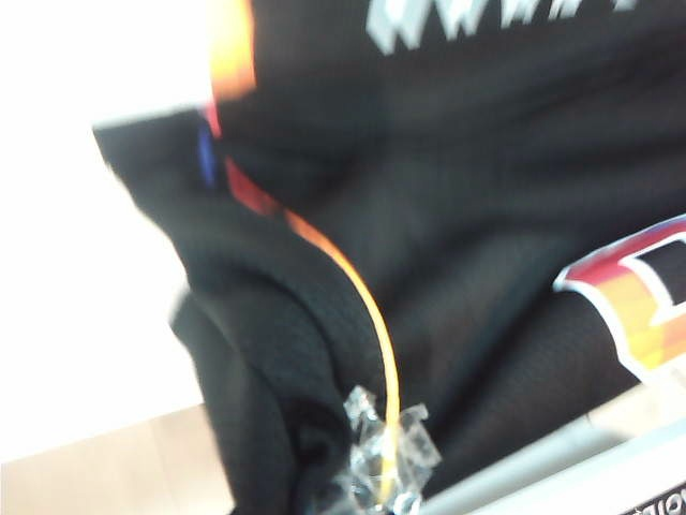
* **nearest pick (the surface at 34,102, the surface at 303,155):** the surface at 34,102
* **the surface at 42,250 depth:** 0.212 m
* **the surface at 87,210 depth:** 0.220 m
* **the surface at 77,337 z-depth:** 0.217 m
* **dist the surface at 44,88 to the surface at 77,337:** 0.106 m
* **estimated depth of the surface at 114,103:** 0.214 m
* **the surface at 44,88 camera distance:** 0.201 m
